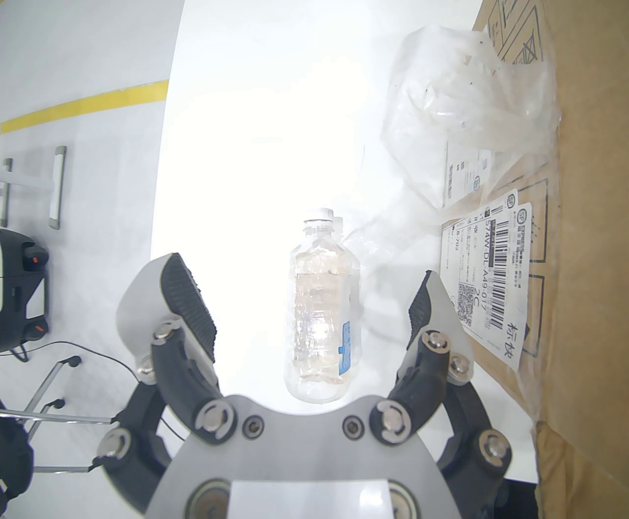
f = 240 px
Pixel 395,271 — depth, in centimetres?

around 24.2 centimetres

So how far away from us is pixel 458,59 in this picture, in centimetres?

around 21.9 centimetres

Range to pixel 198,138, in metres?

around 0.304 metres

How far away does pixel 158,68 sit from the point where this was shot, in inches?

around 40.8 inches

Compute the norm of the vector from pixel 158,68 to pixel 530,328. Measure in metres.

around 1.550 metres

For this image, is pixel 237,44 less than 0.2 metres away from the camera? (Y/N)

N

